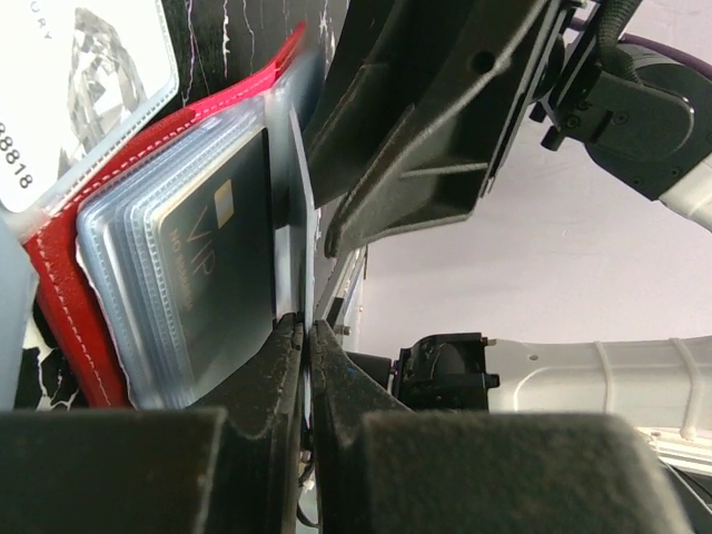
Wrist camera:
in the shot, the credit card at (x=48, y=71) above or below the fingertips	Above
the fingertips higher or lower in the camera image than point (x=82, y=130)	Lower
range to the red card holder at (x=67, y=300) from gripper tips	7.2 centimetres
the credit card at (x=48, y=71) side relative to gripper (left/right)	Left
